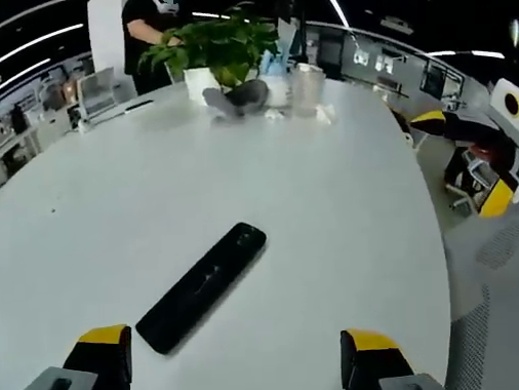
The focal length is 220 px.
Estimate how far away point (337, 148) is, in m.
0.380
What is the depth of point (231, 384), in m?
0.133
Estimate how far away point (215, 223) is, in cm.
25.1
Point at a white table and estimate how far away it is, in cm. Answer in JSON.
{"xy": [342, 194], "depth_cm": 28.2}
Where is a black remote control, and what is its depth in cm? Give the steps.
Pixel: (201, 286)
Edge pixels: (188, 270), (219, 301)
Apparent size = sqrt((219 - 188)^2 + (301 - 270)^2) = 44 px
True size: about 4.0 cm
Distance = focal length * true size / apparent size = 220 * 4.0 / 44 = 20.0 cm
